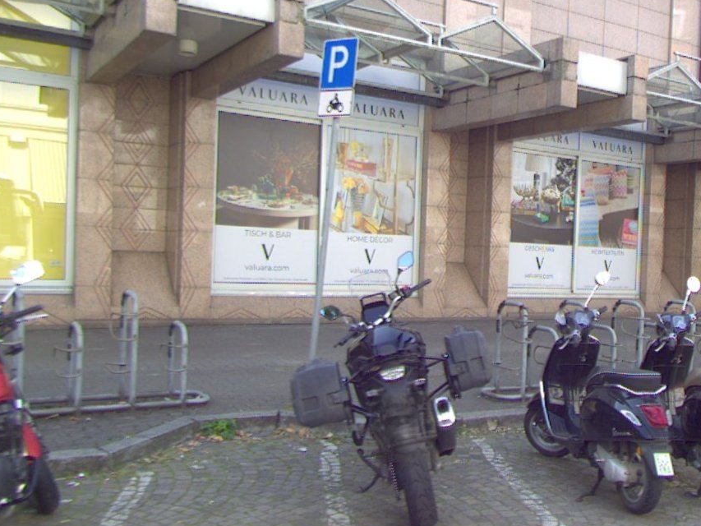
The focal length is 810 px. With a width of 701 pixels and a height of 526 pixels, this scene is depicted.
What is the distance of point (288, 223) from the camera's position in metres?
12.8

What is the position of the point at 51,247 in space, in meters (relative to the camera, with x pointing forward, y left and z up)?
(11.91, 4.10, 0.19)

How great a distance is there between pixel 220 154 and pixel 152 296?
2252 mm

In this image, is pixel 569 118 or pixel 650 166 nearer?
pixel 569 118

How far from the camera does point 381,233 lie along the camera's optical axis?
44.4 feet

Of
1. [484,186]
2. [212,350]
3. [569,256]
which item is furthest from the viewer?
[569,256]

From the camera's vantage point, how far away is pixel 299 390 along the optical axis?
432 cm

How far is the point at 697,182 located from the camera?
16.8 meters

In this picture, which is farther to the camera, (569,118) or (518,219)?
(518,219)

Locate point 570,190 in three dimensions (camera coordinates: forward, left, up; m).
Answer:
(15.40, -4.30, 1.37)

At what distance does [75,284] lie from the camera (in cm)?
1126

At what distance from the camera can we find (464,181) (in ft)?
48.4

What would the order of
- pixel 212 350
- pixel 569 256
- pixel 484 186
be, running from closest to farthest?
pixel 212 350 → pixel 484 186 → pixel 569 256

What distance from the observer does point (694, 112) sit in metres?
15.0

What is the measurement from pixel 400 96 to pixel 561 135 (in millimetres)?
3588

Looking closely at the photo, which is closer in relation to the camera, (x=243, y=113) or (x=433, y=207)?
(x=243, y=113)

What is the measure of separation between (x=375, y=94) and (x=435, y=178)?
1663 mm

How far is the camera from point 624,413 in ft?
15.8

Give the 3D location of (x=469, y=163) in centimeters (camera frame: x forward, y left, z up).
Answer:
(1468, -219, 176)

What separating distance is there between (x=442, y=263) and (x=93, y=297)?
19.8 feet

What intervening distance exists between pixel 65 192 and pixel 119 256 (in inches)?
46.6

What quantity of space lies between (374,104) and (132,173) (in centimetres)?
389

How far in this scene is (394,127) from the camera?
44.7 feet
